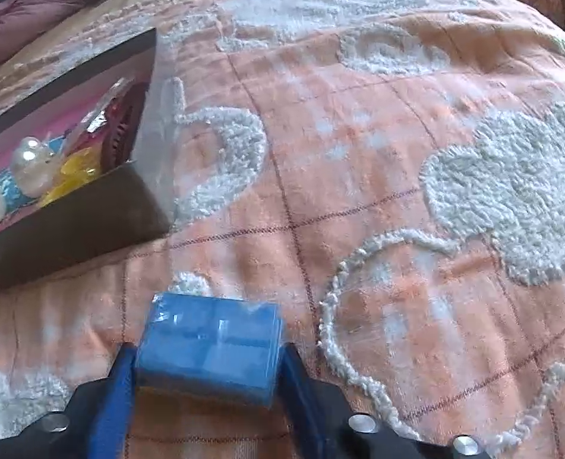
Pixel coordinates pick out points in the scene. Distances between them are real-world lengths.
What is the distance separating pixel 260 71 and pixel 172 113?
0.217 feet

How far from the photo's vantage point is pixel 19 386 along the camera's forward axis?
0.13 meters

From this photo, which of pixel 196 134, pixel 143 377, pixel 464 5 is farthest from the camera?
pixel 464 5

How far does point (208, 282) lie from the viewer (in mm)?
139

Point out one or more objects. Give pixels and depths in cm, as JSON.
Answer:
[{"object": "bedspread", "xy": [390, 159], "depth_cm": 15.8}, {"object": "small box", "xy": [208, 358], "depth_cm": 9.9}]

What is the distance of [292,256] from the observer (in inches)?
5.50

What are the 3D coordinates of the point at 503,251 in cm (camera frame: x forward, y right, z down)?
(12.4, 8.8, 0.6)

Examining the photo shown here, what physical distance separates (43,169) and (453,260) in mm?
236

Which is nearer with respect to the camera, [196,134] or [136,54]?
[196,134]

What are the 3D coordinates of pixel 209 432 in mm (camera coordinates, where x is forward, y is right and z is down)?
(104, -22, 66)

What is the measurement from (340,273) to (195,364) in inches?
2.41

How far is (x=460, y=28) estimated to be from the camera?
0.700ft

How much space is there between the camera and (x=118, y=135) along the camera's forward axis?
0.19m

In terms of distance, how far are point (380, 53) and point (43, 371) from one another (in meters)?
0.27

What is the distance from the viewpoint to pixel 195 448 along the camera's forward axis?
102 millimetres

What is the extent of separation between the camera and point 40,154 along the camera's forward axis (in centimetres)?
19.7

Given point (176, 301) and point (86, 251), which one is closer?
point (176, 301)

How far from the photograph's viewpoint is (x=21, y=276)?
0.16 meters
